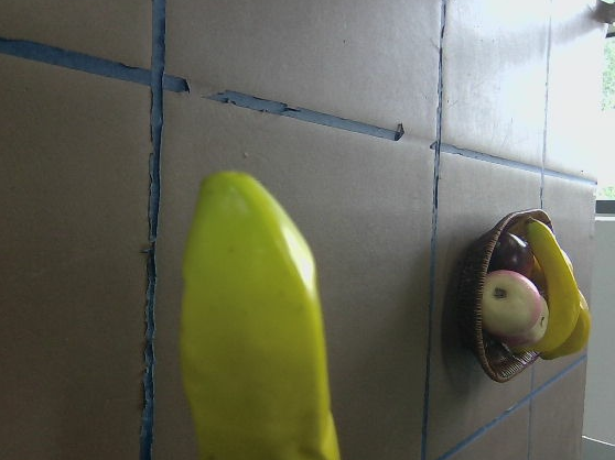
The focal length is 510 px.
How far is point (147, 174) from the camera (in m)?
0.330
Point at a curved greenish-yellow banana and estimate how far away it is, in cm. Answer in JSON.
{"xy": [251, 341], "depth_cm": 13.5}
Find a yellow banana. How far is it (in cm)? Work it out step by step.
Pixel: (562, 288)
Edges: (551, 232), (555, 349)
Size in pixels = sqrt((555 - 551)^2 + (349 - 232)^2) = 117 px
Physical size ≈ 16.0 cm
Depth = focal length * physical size / size in pixels = 510 * 16.0 / 117 = 69.7 cm
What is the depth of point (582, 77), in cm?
104.8
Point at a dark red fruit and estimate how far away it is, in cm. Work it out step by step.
Pixel: (513, 255)
Edges: (510, 270), (516, 235)
Size in pixels = sqrt((516 - 510)^2 + (270 - 235)^2) = 36 px
Physical size ≈ 4.5 cm
Depth = focal length * physical size / size in pixels = 510 * 4.5 / 36 = 63.8 cm
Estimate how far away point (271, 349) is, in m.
0.135
